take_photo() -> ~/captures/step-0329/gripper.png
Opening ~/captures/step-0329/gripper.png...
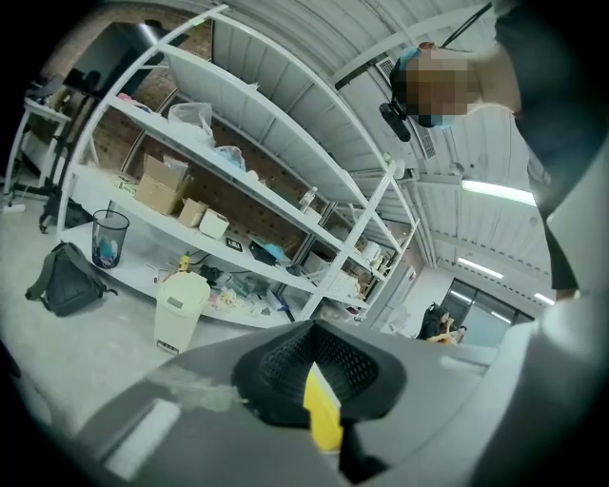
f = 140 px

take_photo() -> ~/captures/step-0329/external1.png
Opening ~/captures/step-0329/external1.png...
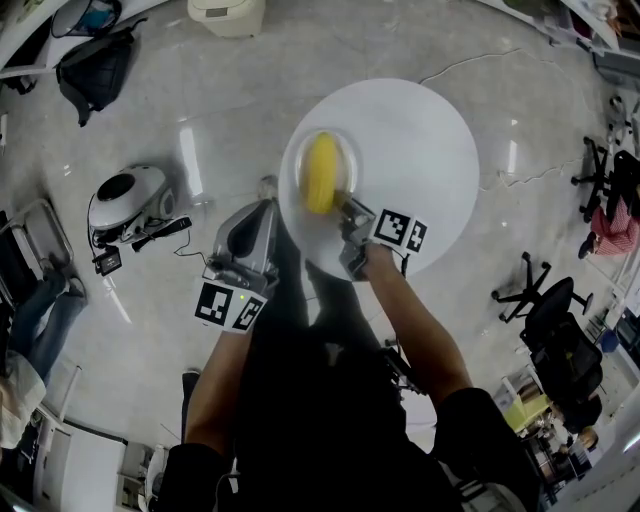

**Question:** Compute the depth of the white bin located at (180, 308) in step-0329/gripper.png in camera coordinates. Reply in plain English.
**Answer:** From the lens, the white bin located at (180, 308) in step-0329/gripper.png is about 44 centimeters away.

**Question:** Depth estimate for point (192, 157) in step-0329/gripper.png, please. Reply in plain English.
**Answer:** The camera sees point (192, 157) in step-0329/gripper.png at a depth of 86 centimeters.

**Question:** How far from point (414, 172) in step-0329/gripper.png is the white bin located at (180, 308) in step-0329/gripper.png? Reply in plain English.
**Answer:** A string stretched from the white bin located at (180, 308) in step-0329/gripper.png to point (414, 172) in step-0329/gripper.png would measure 273 centimeters.

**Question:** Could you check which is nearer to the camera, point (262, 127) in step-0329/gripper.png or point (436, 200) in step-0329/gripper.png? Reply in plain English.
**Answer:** The nearer to the camera, of point (262, 127) in step-0329/gripper.png and point (436, 200) in step-0329/gripper.png, is point (262, 127) in step-0329/gripper.png.

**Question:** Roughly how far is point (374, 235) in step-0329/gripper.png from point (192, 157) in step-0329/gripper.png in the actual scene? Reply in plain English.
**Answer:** Measured in 3D, the distance from point (374, 235) in step-0329/gripper.png to point (192, 157) in step-0329/gripper.png is 209 centimeters.

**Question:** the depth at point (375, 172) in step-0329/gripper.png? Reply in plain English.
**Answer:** Looking through the camera, point (375, 172) in step-0329/gripper.png is about 126 centimeters away.

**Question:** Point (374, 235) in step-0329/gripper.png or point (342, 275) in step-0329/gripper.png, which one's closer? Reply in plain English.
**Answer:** Depth-wise, of point (342, 275) in step-0329/gripper.png and point (374, 235) in step-0329/gripper.png, the nearer is point (342, 275) in step-0329/gripper.png.

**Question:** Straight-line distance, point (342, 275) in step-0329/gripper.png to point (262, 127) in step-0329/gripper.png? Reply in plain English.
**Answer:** The segment joining point (342, 275) in step-0329/gripper.png and point (262, 127) in step-0329/gripper.png has a length of 134 centimeters.

